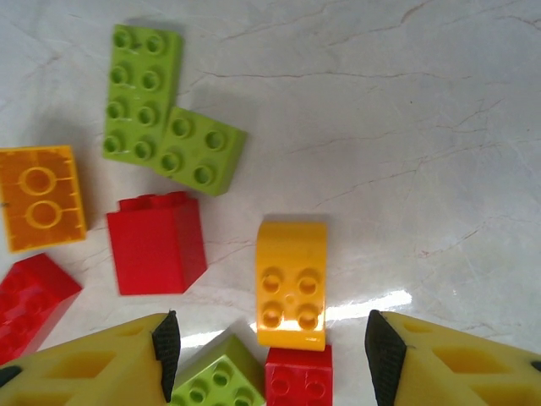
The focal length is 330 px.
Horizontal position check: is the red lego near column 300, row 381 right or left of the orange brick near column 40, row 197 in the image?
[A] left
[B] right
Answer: [B]
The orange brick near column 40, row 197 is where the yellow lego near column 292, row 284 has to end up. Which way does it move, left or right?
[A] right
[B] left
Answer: [B]
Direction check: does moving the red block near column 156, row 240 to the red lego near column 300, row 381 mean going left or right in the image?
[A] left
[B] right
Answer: [B]
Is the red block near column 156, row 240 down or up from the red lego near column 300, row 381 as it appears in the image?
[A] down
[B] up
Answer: [B]
